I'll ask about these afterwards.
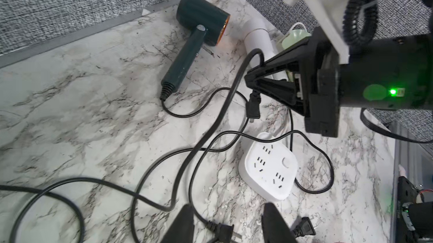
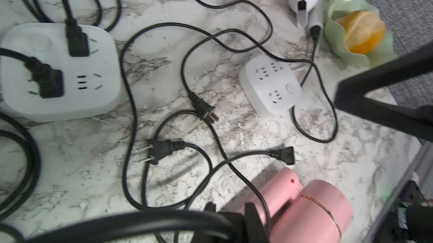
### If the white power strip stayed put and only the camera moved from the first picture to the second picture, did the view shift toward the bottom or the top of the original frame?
The bottom

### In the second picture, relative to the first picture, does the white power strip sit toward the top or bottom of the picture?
Top

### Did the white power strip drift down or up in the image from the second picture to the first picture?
Down

